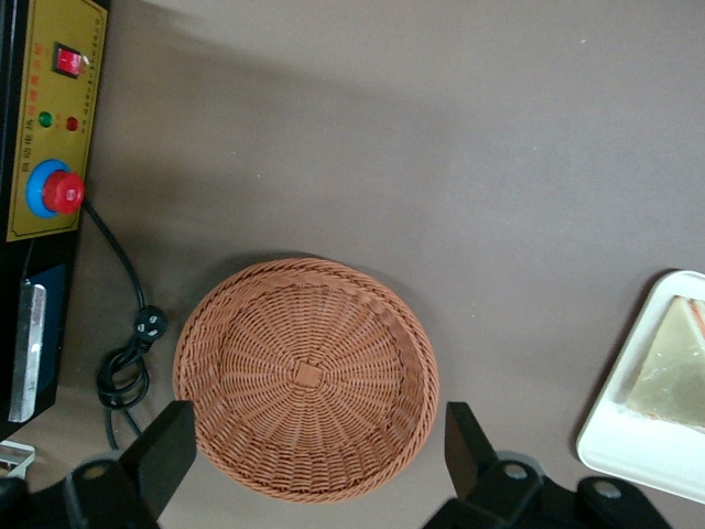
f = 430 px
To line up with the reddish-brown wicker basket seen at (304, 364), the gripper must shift left.
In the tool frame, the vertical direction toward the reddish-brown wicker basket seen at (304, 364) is down.
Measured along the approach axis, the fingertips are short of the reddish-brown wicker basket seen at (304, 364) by 32cm.
